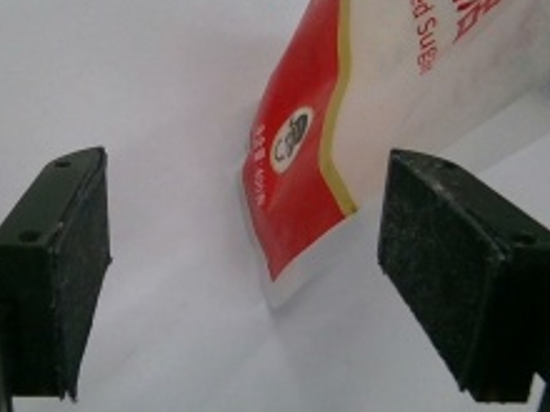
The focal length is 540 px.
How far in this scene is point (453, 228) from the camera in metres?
0.084

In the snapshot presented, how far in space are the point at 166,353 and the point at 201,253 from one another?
0.116ft

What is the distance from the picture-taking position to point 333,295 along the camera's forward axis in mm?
199

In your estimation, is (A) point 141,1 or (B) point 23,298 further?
(A) point 141,1

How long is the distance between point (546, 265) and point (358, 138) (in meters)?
0.054

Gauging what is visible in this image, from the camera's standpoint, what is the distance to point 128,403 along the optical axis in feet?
0.505

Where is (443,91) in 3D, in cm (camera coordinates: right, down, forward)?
(2.8, -2.0, 9.6)

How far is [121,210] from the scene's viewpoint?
17.7 centimetres

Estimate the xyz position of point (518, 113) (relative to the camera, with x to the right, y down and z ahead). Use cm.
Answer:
(3.7, -1.4, 8.9)

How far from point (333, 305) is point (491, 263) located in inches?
4.92

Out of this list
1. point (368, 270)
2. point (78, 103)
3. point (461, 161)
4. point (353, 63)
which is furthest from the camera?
point (368, 270)

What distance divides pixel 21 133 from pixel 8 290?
0.390ft

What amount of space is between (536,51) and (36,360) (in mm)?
95

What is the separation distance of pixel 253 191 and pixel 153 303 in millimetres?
48

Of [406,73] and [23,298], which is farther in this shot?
[406,73]

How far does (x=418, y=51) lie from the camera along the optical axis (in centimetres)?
11.3

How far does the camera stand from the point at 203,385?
0.543ft

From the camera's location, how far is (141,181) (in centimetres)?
18.5

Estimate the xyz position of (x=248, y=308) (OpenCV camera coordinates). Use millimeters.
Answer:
(-9, 34, 182)

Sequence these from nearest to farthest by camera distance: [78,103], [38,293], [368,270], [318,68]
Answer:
[38,293], [318,68], [78,103], [368,270]

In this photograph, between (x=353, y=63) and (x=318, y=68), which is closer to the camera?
(x=353, y=63)

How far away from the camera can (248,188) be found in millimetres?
185

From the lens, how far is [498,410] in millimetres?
210
